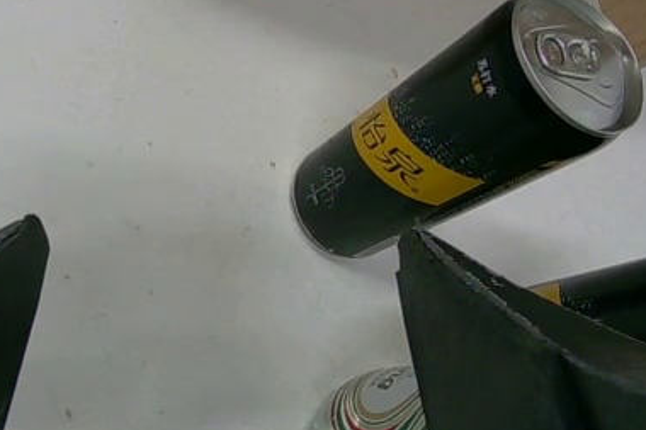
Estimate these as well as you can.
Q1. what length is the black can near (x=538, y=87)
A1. roughly 15.0 cm

